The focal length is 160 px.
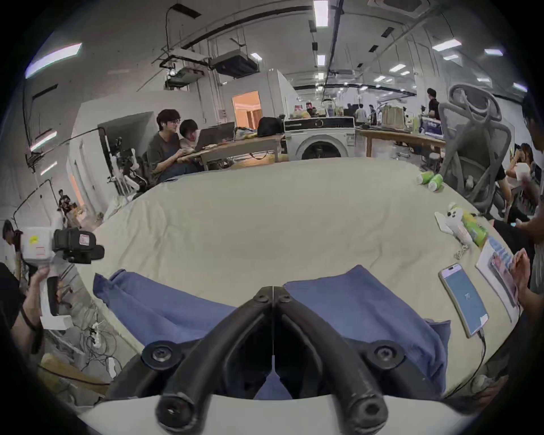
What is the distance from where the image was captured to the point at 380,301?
17.9 cm

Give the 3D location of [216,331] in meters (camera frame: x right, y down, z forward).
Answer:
(-0.027, 0.056, 0.064)

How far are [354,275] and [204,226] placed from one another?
410 millimetres

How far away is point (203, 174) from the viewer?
1168 millimetres

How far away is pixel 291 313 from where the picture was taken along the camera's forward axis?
0.249 feet

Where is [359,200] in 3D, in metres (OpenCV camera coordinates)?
(0.268, -0.054, 0.447)

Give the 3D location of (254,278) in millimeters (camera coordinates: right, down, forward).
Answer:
(-31, 109, 271)

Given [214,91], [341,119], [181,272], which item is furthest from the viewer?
[214,91]

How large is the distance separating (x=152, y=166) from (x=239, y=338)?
5.943 ft

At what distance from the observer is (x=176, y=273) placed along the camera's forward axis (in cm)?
30.0

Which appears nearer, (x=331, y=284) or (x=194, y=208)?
(x=331, y=284)

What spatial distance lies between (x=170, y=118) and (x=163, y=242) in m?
1.486

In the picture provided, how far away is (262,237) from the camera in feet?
1.219

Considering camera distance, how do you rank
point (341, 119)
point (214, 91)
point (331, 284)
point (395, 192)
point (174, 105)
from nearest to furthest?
point (331, 284)
point (395, 192)
point (341, 119)
point (174, 105)
point (214, 91)

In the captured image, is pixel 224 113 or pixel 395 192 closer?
pixel 395 192

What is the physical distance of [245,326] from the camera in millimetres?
68

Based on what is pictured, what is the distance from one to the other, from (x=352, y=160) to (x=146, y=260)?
110.4 cm

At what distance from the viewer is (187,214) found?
1.783 ft

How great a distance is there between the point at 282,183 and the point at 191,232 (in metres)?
0.413

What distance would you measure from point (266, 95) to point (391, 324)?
6.573m

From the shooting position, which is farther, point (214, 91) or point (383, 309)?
point (214, 91)

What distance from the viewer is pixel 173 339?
167 mm

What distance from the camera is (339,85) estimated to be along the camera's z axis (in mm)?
5516
